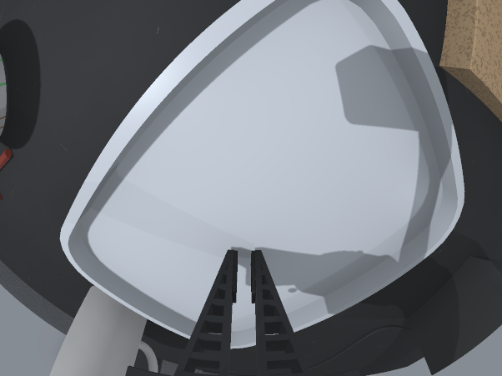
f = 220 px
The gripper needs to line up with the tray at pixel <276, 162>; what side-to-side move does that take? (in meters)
0.015 m to the right

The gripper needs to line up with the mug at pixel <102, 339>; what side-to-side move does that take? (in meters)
0.111 m to the left

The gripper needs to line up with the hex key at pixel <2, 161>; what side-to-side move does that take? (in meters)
0.183 m to the left

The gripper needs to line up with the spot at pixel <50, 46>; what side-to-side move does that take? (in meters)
0.105 m to the left

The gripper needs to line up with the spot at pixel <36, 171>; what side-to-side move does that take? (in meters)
0.144 m to the left

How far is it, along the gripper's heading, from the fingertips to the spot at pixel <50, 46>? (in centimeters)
Approximately 0.7 cm

